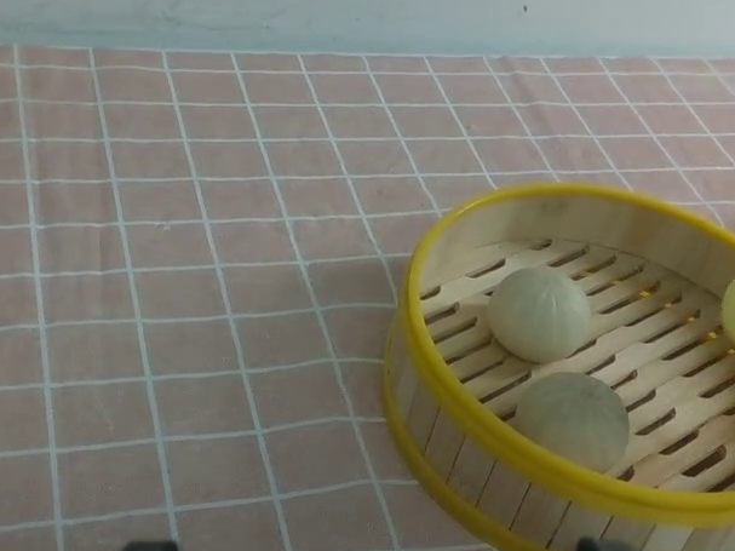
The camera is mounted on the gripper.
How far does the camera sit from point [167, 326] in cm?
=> 57
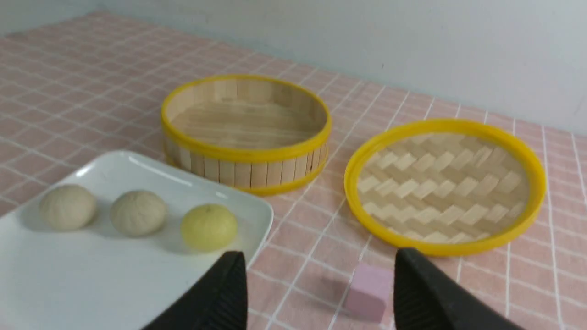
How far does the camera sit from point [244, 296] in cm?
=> 11
